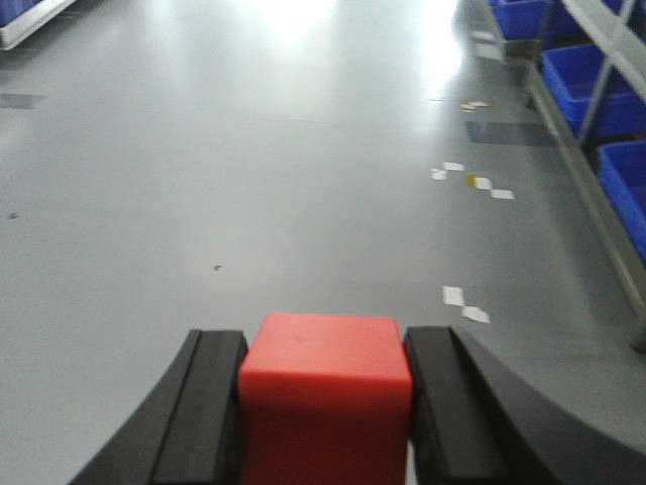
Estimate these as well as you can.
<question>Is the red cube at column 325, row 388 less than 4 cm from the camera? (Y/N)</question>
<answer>N</answer>
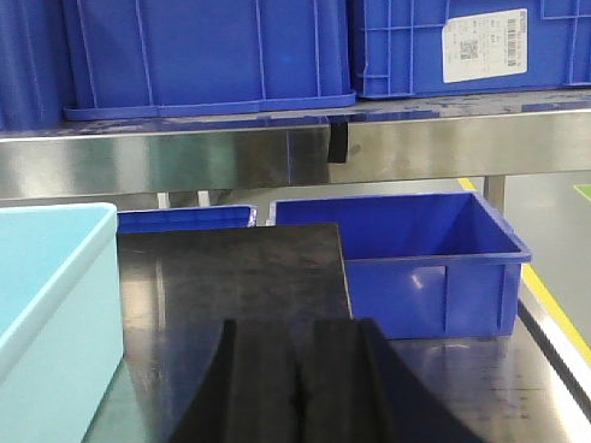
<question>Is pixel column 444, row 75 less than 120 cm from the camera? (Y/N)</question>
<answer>Y</answer>
